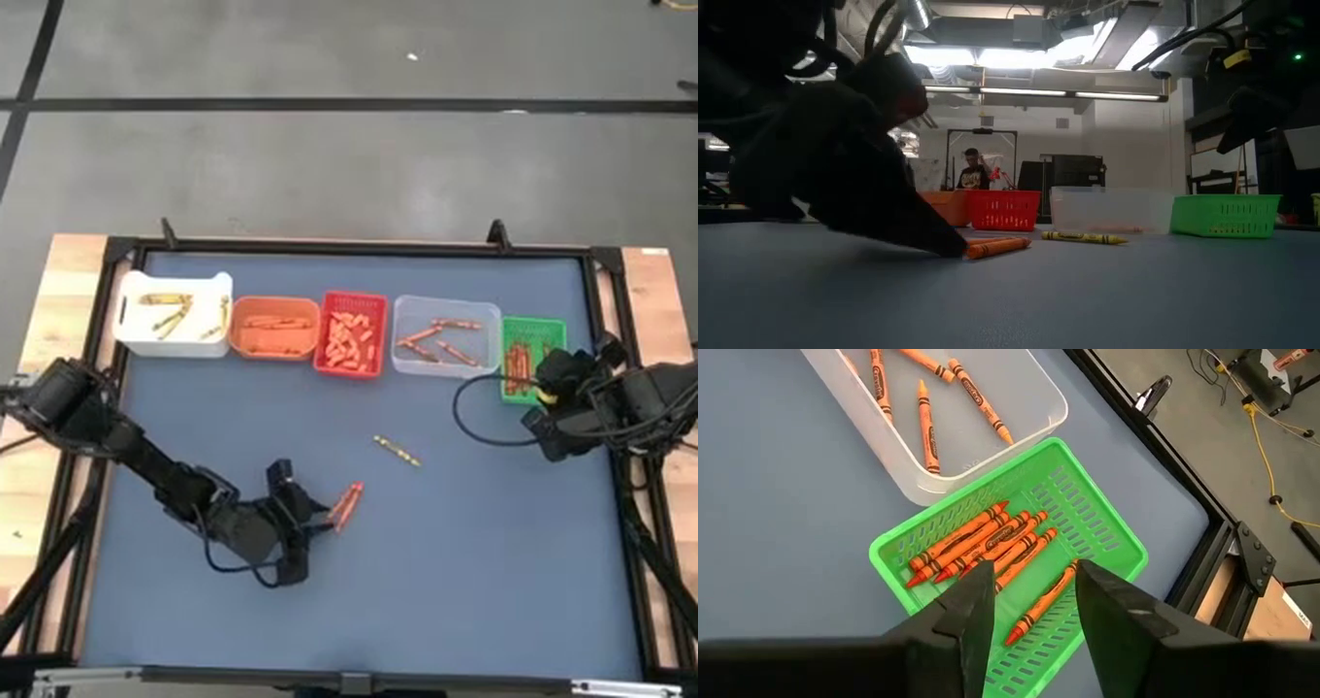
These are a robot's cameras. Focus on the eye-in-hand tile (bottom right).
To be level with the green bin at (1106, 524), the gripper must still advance 12 centimetres.
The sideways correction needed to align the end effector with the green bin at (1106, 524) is 6 centimetres to the right.
